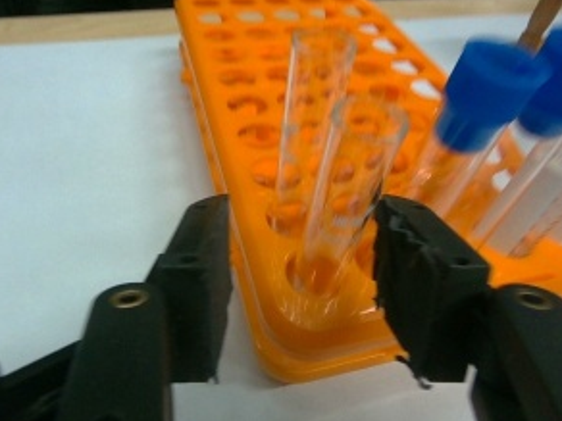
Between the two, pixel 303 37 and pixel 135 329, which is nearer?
pixel 135 329

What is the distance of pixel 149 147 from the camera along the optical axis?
0.231 m

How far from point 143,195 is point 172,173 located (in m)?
0.020

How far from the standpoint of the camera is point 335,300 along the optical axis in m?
0.119

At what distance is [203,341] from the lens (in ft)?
0.254

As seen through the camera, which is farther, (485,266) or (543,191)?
(543,191)

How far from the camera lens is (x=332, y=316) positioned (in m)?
0.116

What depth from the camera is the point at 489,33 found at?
0.377 metres

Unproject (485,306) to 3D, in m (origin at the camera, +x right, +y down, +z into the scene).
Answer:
(0.035, 0.016, 0.071)

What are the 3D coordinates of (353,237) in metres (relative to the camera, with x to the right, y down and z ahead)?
(0.016, 0.006, 0.092)

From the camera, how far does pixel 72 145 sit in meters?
0.226

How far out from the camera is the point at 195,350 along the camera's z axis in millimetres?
78

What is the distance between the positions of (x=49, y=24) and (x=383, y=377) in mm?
393

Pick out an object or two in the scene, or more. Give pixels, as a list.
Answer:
- uncapped clear tube [345,191]

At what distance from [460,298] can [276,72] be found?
162mm

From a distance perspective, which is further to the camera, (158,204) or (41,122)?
(41,122)

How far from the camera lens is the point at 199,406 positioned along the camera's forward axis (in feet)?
0.462

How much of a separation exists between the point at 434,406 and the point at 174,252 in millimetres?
120
